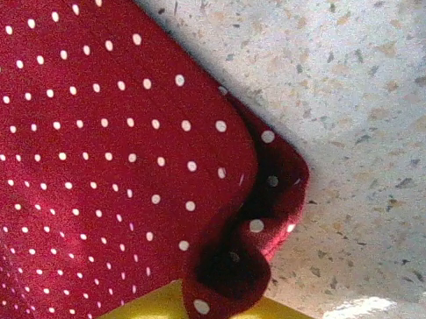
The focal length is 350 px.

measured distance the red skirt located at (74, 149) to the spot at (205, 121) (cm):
5.3
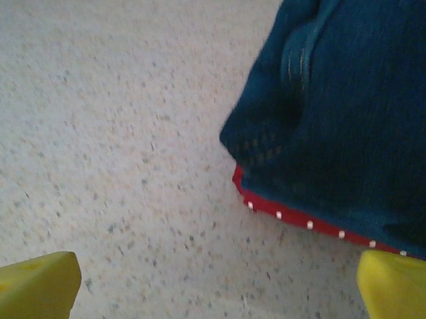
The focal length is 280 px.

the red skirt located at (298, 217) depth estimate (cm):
14.8
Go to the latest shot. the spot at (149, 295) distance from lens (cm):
14.2
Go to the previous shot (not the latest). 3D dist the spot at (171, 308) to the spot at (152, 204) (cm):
3.9
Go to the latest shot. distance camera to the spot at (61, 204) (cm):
17.2
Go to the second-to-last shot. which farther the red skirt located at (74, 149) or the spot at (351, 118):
red skirt located at (74, 149)
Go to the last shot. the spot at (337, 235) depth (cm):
14.4
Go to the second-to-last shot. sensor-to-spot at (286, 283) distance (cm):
9.9
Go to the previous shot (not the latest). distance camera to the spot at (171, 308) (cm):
7.2
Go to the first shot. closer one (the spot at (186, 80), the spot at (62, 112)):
spot at (186, 80)
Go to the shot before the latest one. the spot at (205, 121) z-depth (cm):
8.7
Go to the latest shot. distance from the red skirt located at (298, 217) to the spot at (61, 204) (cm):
14.1
